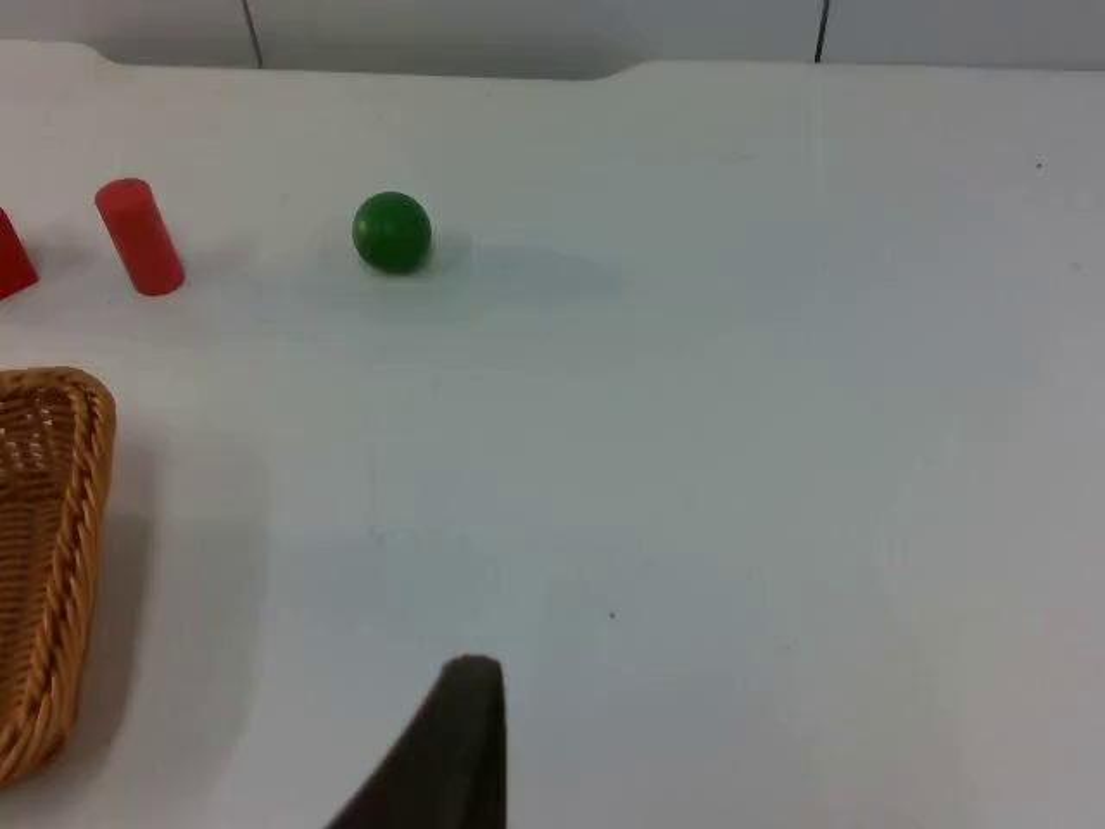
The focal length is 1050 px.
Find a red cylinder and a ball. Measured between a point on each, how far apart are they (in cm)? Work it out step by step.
Red cylinder: pixel (125, 202), depth ≈ 55.6 cm
Ball: pixel (392, 232), depth ≈ 57.6 cm
Difference in the image plane ≈ 13.7 cm
Depth difference = 57.6 − 55.6 = 2.0 cm
Distance = √(difference in the image plane² + depth difference²) = √(13.7² + 2.0²) = 13.8 cm
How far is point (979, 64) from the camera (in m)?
0.741
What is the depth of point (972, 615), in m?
0.440
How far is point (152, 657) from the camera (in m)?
0.441
